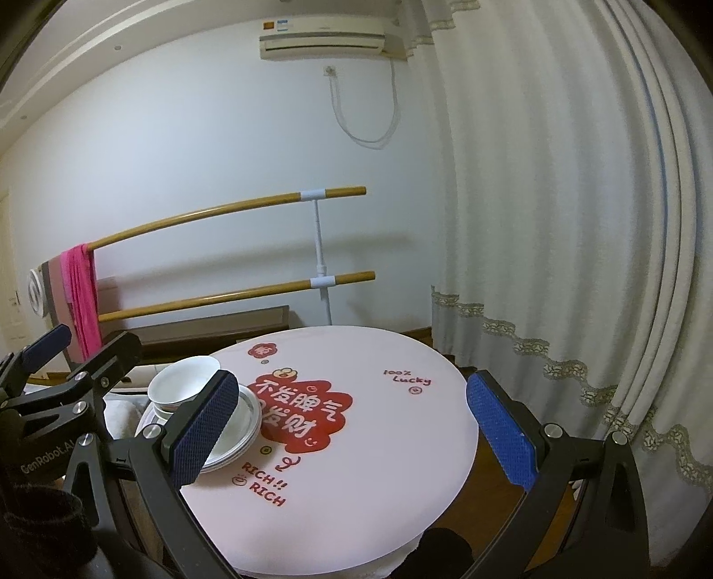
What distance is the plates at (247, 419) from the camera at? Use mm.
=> 345 mm.
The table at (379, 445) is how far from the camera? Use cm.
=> 32.5 cm.
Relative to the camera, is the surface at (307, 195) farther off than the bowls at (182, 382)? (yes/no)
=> Yes.
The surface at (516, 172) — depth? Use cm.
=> 84.7 cm.
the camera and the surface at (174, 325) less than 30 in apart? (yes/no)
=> No.
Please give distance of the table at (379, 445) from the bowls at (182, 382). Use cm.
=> 28.5 cm.
